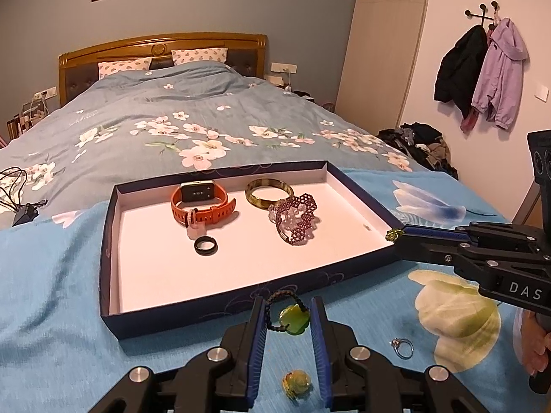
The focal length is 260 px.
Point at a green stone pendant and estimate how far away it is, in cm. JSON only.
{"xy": [292, 317], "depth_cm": 12.5}
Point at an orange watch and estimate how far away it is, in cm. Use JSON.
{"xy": [195, 191], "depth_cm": 29.1}
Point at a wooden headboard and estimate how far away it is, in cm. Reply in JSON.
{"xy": [245, 48], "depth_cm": 172.9}
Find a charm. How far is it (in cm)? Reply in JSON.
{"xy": [296, 383], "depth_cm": 15.1}
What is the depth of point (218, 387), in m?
0.07
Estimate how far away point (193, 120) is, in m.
0.78
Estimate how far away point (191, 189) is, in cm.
28.8
